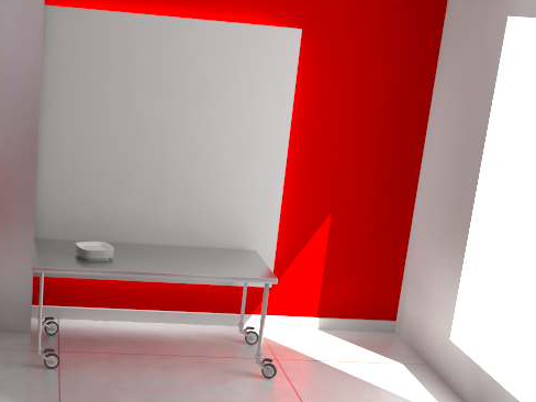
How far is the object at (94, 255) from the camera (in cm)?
631.5
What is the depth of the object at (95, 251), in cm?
630.6
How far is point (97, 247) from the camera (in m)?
6.29
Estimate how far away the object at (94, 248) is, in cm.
630.3
